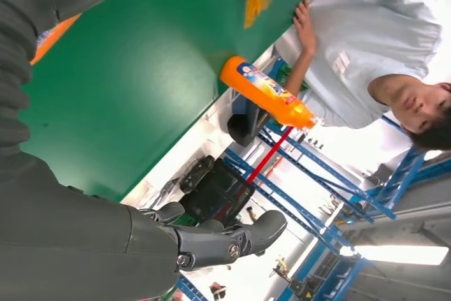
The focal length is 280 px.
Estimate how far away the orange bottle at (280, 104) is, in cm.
70.8
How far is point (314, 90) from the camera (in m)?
1.016
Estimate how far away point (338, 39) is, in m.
0.888
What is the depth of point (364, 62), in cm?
86.0
